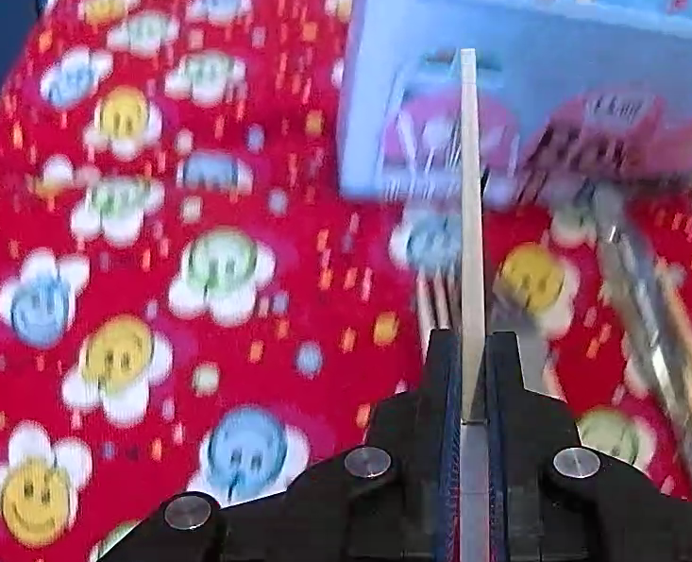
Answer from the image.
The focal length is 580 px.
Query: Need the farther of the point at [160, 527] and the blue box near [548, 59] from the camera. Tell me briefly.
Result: The blue box near [548, 59].
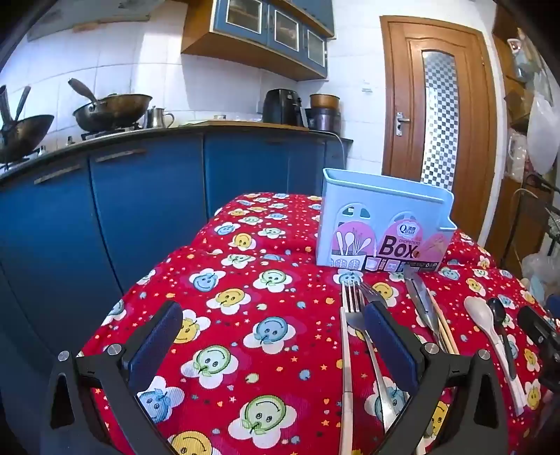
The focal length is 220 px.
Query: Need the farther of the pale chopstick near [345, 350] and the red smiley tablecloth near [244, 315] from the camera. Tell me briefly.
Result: The red smiley tablecloth.
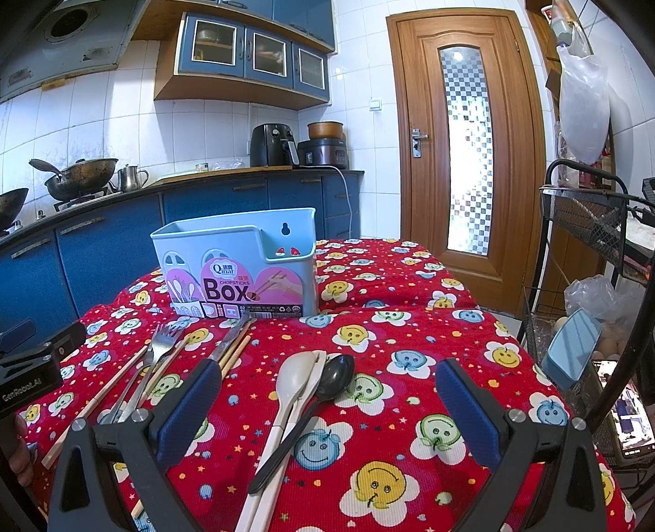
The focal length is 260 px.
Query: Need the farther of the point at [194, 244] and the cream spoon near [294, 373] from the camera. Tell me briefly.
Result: The point at [194, 244].
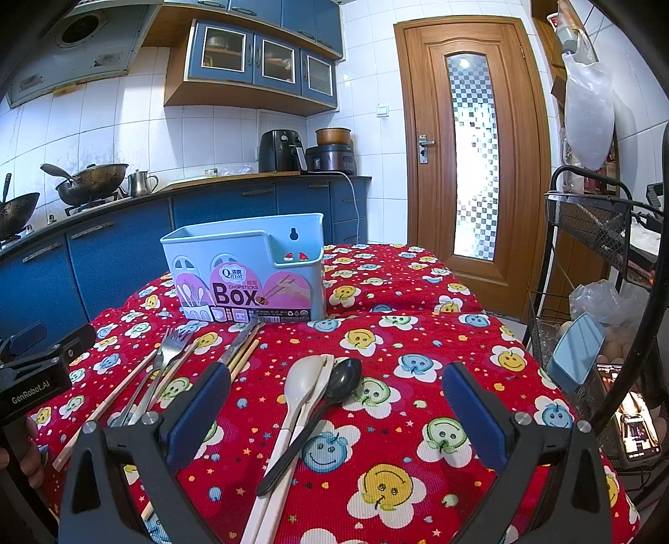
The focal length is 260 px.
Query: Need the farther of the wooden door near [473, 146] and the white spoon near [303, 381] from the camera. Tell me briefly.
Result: The wooden door.
